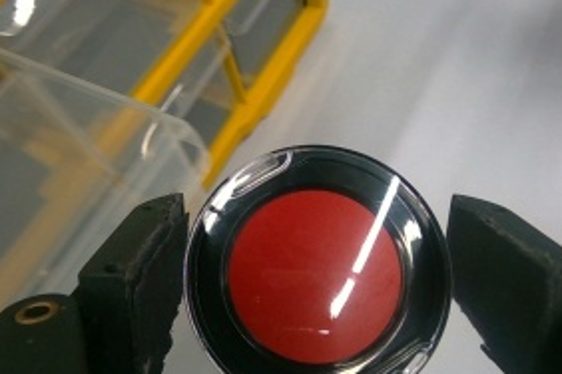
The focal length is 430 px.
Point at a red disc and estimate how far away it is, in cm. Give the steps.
Location: (315, 273)
Opposite edges: (228, 277), (401, 277)
Size in pixels = 401 − 228 = 173 px
Actual size ≈ 3.3 cm
Depth = focal length × actual size / size in pixels = 430 × 3.3 / 173 = 8.2 cm
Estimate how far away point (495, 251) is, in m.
0.080
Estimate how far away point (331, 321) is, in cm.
8.0
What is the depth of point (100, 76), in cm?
21.6
